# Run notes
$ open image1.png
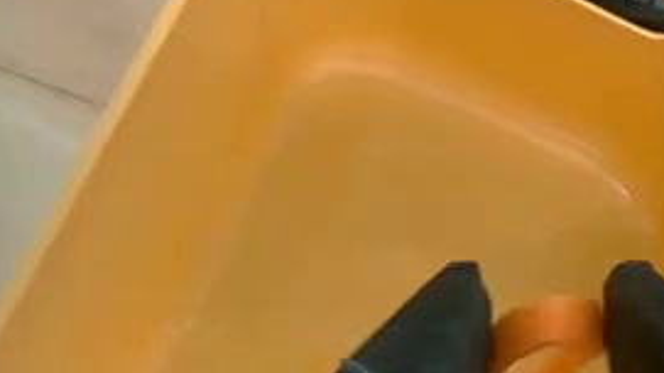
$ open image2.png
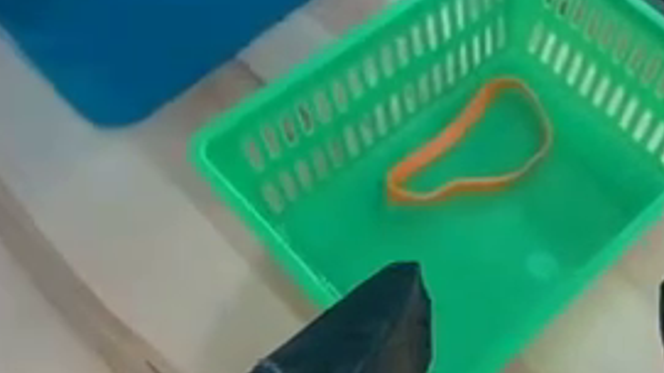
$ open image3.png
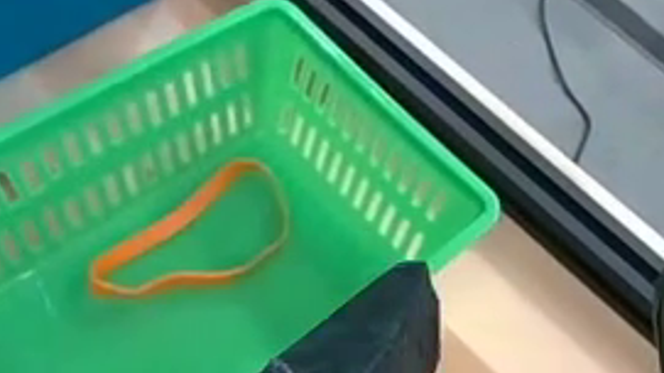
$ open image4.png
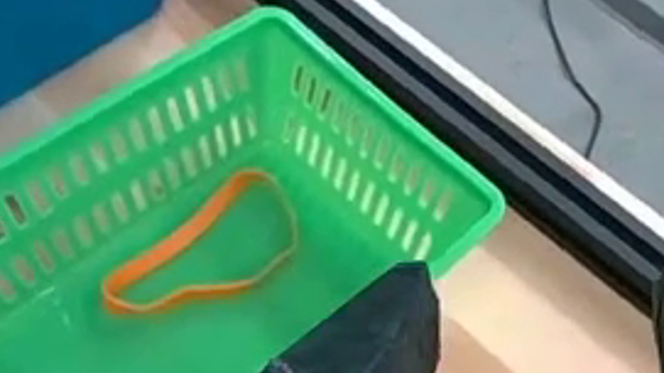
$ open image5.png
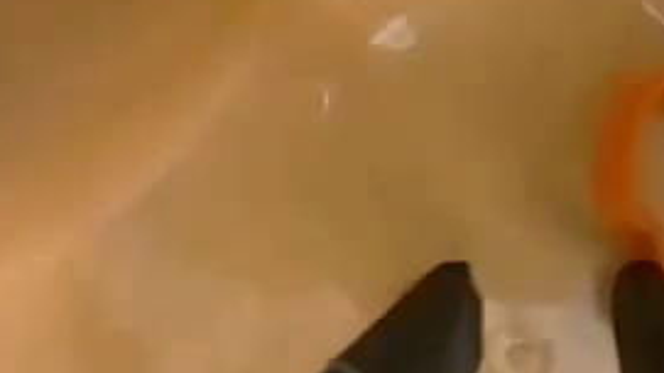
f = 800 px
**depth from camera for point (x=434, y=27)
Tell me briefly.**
10.6 centimetres from the camera.

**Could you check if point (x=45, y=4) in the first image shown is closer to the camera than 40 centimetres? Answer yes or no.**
Yes

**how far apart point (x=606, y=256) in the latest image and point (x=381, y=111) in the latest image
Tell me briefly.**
My estimate is 3.7 centimetres.

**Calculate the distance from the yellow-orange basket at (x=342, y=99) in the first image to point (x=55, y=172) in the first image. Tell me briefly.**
I'd say 7.2 centimetres.

